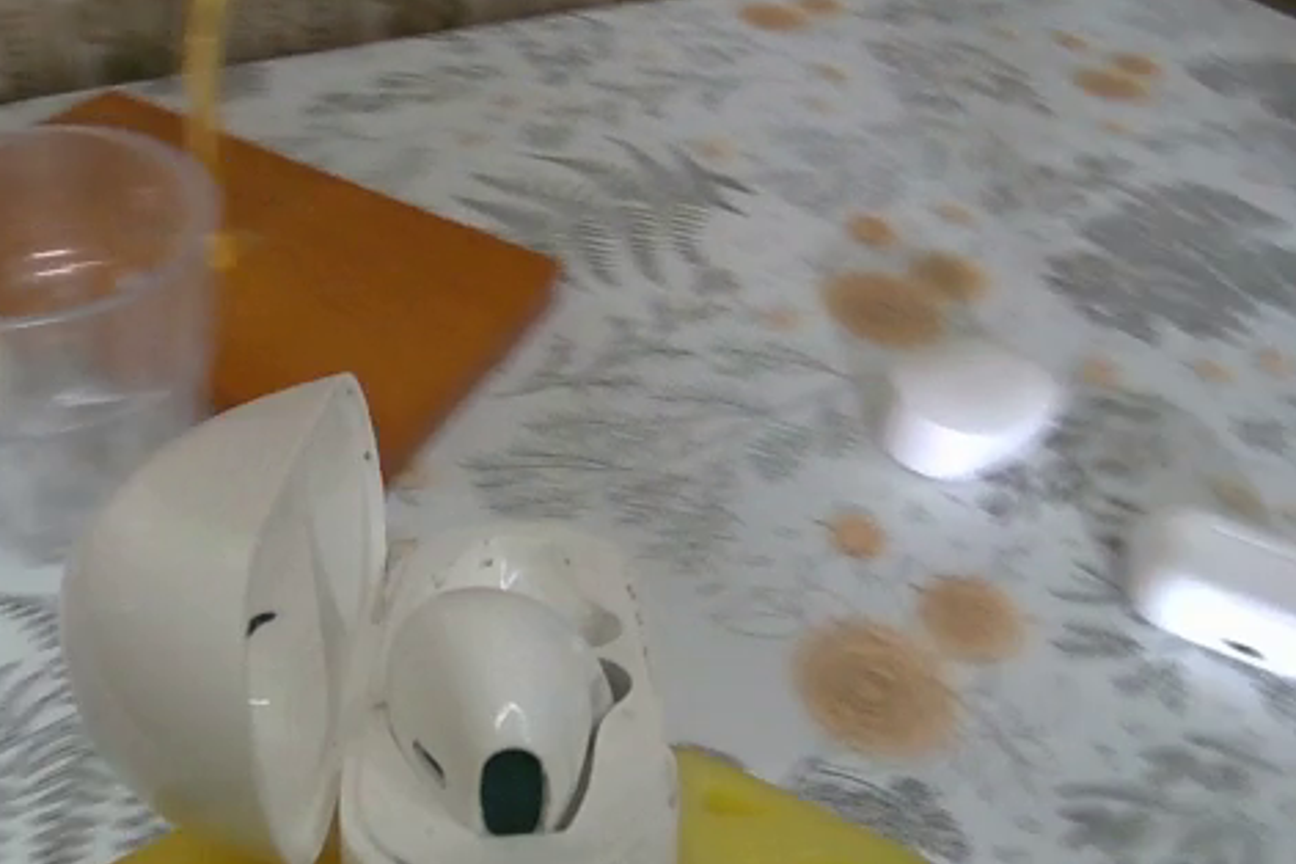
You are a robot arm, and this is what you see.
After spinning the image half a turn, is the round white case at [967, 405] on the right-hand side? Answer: No
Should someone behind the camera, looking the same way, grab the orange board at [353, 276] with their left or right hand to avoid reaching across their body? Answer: Left
